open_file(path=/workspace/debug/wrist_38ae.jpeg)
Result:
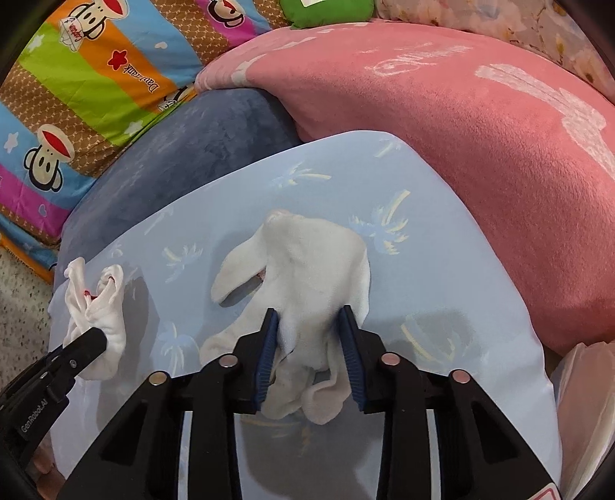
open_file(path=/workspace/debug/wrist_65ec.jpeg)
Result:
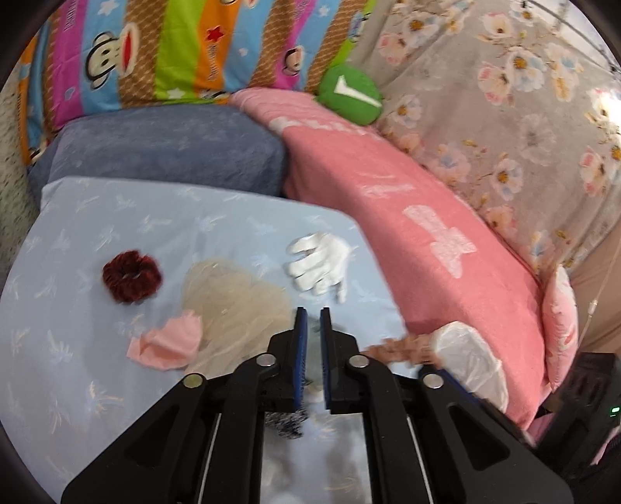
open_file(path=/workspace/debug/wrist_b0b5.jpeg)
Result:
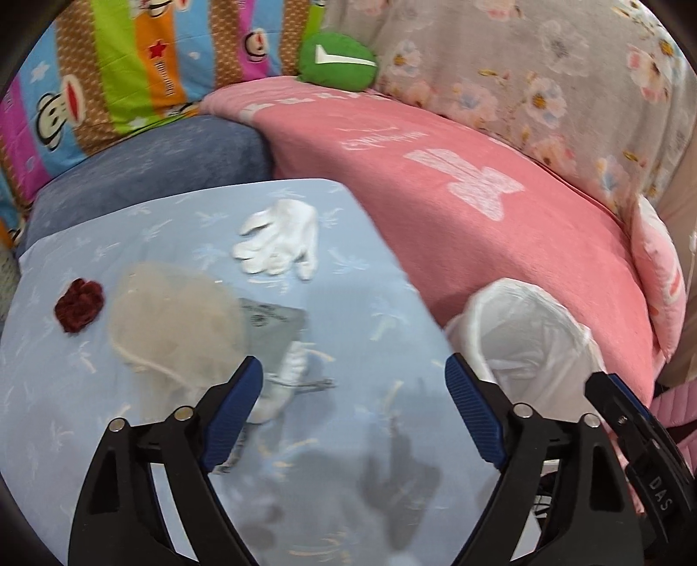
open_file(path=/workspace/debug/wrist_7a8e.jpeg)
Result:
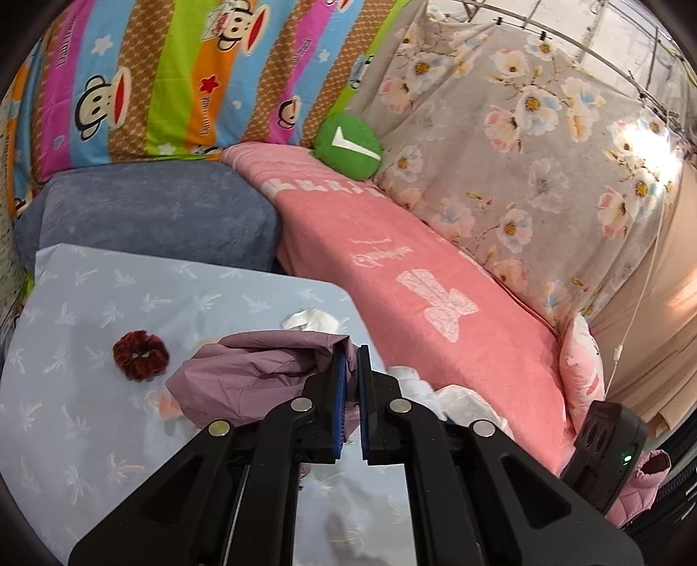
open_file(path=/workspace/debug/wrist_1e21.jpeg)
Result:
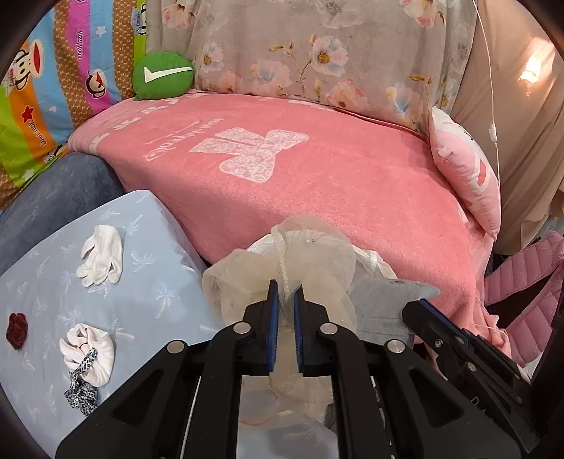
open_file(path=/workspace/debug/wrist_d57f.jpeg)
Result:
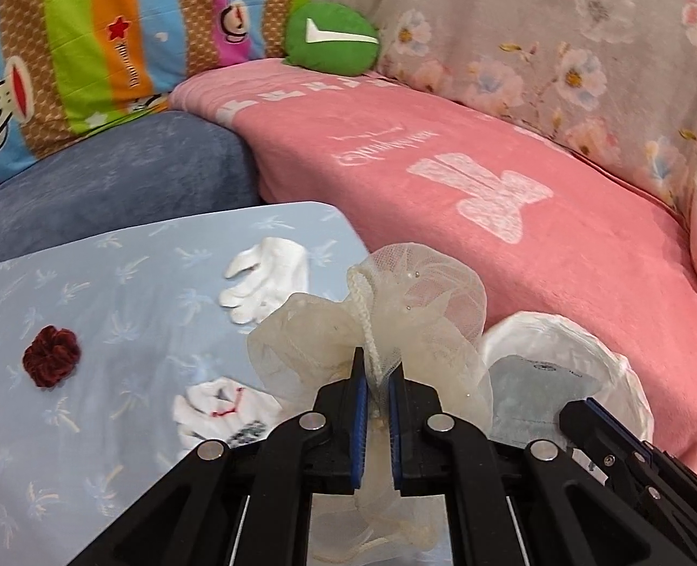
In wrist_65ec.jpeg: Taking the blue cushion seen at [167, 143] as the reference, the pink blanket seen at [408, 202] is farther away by 0.149 metres.
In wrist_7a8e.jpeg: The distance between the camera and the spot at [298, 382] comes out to 0.118 metres.
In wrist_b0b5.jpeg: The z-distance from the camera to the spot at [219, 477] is 0.143 metres.
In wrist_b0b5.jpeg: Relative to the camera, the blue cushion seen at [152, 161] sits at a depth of 0.450 metres.
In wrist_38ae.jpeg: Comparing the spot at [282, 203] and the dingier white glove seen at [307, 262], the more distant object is the spot at [282, 203].
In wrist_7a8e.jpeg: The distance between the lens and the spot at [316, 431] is 0.067 metres.
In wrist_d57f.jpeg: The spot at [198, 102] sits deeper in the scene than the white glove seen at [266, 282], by 0.393 metres.
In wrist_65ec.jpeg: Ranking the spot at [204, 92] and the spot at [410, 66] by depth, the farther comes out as the spot at [410, 66].
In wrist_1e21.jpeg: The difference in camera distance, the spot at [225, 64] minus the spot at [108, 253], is 0.519 metres.
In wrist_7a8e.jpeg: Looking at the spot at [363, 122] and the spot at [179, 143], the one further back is the spot at [363, 122].
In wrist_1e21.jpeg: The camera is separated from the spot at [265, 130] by 0.550 metres.
